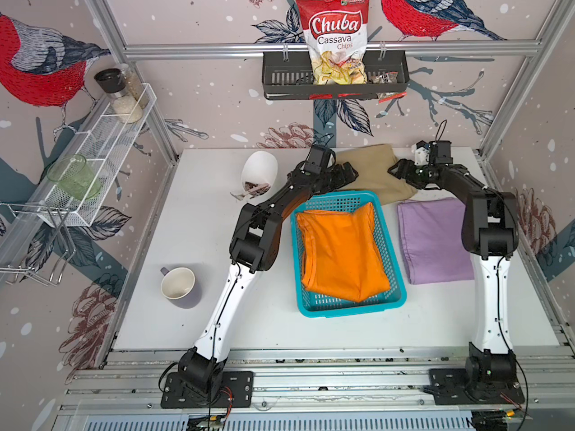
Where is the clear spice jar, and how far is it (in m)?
(135, 85), 0.871 m
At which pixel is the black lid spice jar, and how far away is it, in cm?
(127, 110), 84.4 cm
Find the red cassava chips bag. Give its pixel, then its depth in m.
(337, 50), 0.854 m
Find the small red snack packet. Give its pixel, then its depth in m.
(399, 95), 0.918 m
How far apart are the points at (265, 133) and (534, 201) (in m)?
0.921
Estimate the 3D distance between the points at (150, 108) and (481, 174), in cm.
111.2
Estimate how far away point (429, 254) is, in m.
0.938
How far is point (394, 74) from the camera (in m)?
0.931
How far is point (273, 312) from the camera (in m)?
0.871
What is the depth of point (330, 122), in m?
1.201
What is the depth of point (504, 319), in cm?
66.1
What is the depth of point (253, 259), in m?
0.696
